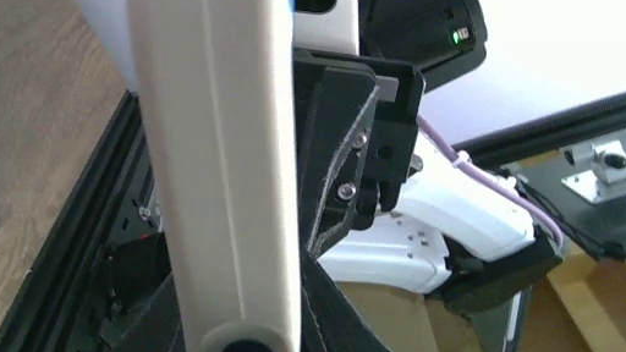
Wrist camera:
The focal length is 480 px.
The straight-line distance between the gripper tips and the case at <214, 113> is 5.8 centimetres.
